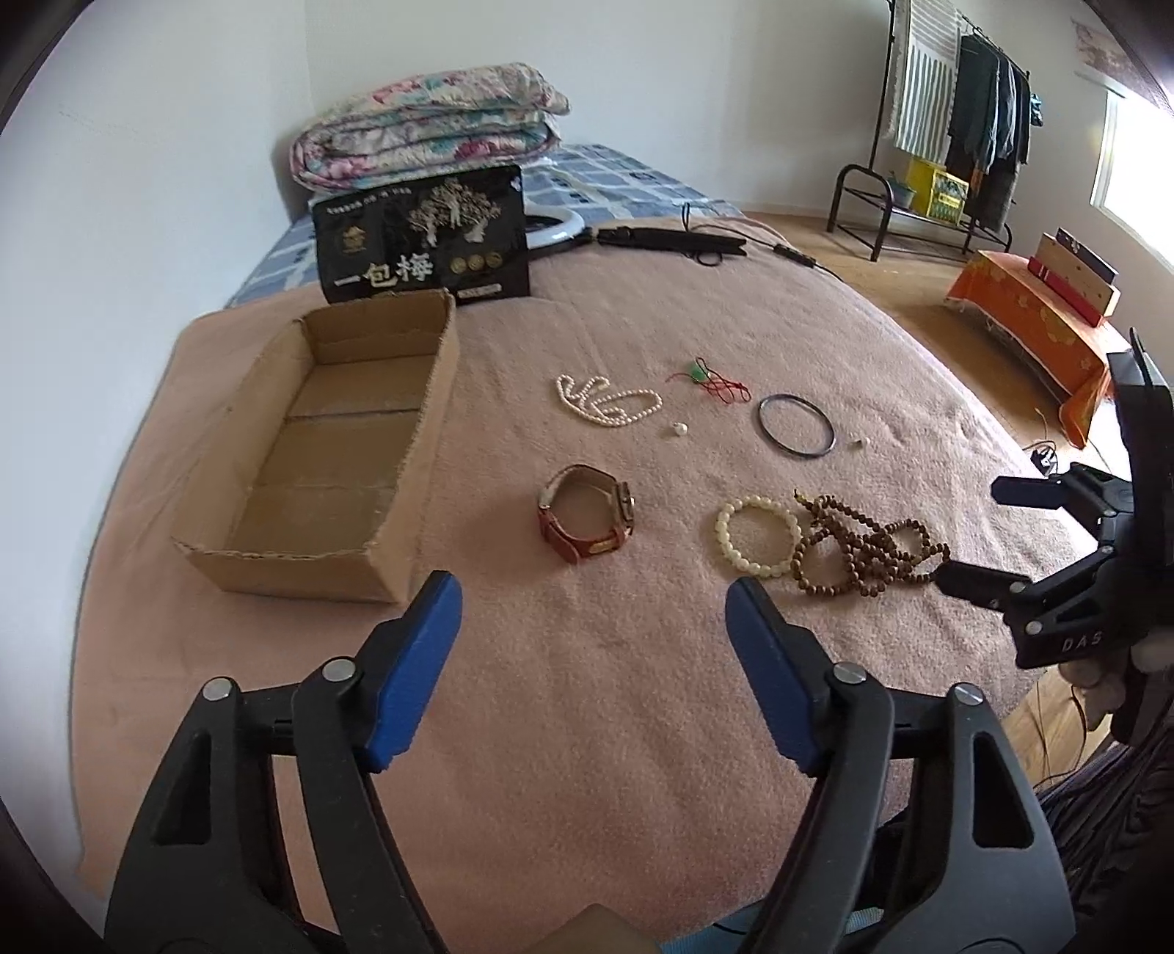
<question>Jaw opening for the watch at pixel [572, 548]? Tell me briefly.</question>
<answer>Measured across, the watch at pixel [572, 548] comes to 2.2 inches.</answer>
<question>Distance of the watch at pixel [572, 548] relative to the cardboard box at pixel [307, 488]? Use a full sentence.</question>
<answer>The watch at pixel [572, 548] lies at a distance from the cardboard box at pixel [307, 488] of about 8.0 inches.</answer>
